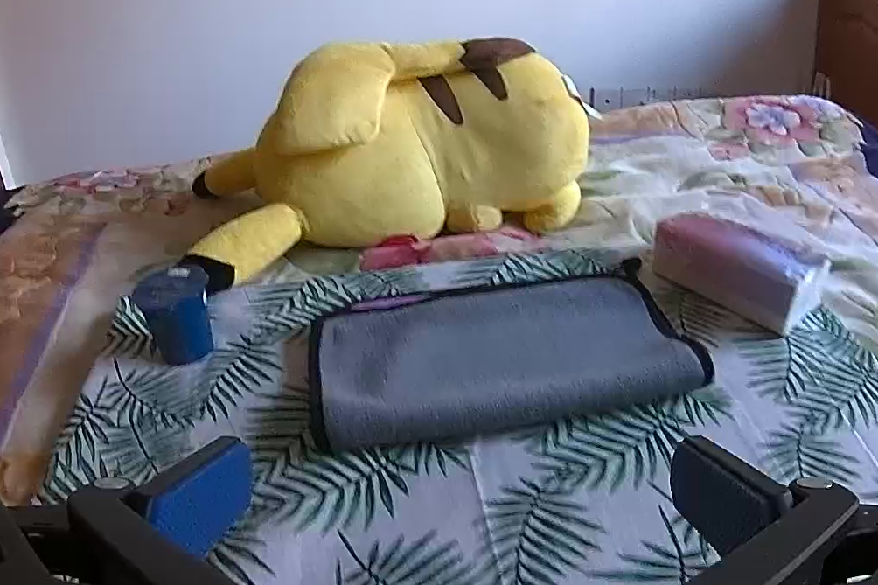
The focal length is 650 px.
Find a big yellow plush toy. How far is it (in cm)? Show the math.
Pixel: (379, 142)
Opposite edges: (360, 45), (394, 235)
Span in pixels = sqrt((394 - 360)^2 + (235 - 45)^2) = 193 px
True span ≈ 21.0 cm
Depth = focal length * true span / span in pixels = 650 * 21.0 / 193 = 70.7 cm
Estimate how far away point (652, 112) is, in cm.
100.0
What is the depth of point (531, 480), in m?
0.399
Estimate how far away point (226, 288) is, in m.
0.608
